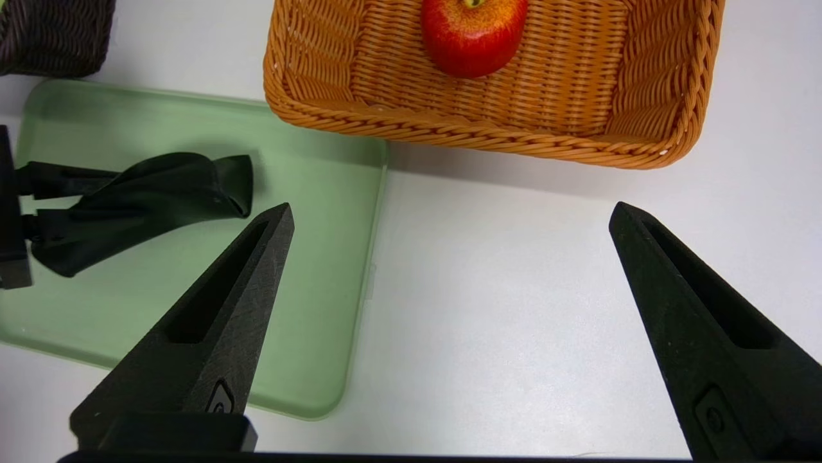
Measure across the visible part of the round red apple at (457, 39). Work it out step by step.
Real span ≈ 7.0 cm
Edges: (422, 39), (520, 39)
Apparent span = 520 − 422 = 98 px
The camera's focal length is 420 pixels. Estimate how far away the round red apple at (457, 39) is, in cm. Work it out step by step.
Distance from the camera = focal length × real span / apparent span = 420 × 7.0 / 98 = 30.0 cm
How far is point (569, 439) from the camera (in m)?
0.336
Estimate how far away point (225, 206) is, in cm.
35.2
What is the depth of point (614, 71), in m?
0.334
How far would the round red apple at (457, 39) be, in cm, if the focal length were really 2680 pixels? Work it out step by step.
Distance from the camera = focal length × real span / apparent span = 2680 × 7.0 / 98 = 191.4 cm
